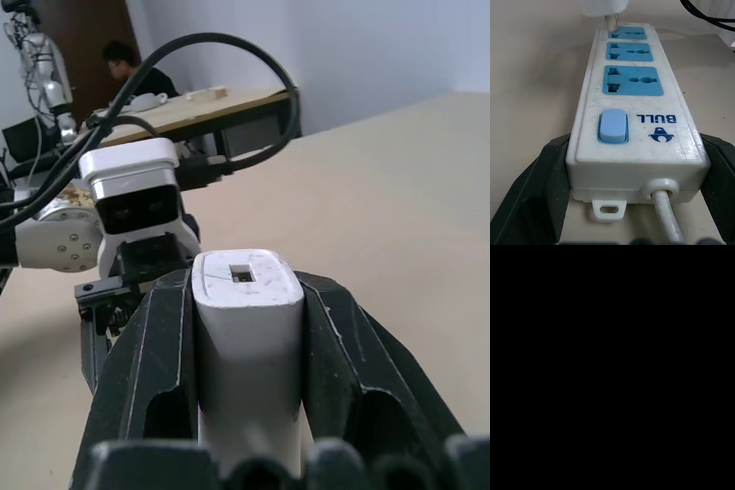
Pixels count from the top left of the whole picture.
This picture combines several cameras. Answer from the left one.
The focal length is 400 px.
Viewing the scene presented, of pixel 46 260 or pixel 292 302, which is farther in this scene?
pixel 46 260

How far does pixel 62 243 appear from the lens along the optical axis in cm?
27.3

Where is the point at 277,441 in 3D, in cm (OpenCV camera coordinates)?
(0.7, 4.2, 8.7)

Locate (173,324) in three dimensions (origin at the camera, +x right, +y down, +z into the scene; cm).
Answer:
(-1.2, 1.3, 6.8)

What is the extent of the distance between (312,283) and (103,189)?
136 mm

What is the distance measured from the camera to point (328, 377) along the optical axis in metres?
0.068

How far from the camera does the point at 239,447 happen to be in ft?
0.284

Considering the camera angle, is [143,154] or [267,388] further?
[143,154]

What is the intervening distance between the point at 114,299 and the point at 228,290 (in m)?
0.149

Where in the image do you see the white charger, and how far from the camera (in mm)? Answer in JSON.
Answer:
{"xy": [247, 321], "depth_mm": 75}

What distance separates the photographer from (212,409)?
0.082 m

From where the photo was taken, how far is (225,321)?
0.075 meters

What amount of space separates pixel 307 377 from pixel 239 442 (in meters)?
0.022

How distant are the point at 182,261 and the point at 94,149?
0.074m

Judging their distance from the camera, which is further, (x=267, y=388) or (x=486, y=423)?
(x=486, y=423)

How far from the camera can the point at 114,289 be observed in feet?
0.692

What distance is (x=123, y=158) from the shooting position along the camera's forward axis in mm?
192

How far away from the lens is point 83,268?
0.295 metres
